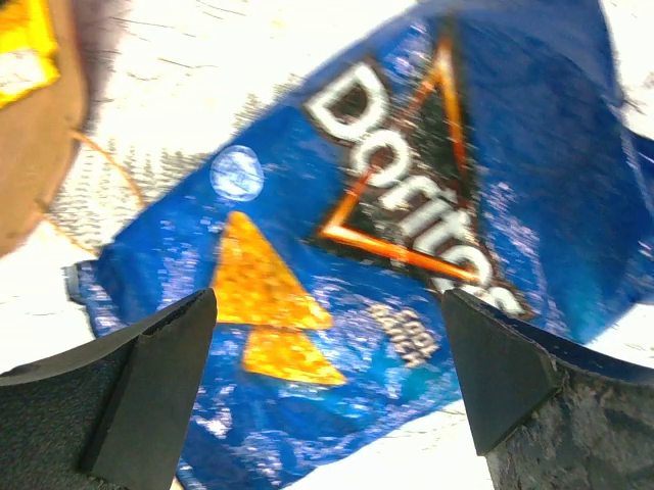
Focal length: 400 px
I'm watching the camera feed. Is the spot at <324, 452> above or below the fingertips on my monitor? Below.
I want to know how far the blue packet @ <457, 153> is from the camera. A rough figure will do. About 17 cm.
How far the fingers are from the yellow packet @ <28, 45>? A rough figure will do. About 28 cm.
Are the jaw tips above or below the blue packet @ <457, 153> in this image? Below.
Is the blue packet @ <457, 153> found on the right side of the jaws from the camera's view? Yes.
